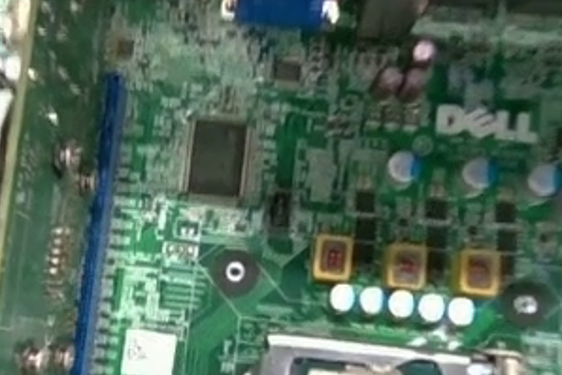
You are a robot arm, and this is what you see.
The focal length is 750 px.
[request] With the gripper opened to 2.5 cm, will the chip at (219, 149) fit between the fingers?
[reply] Yes
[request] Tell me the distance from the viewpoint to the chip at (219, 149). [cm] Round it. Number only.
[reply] 20
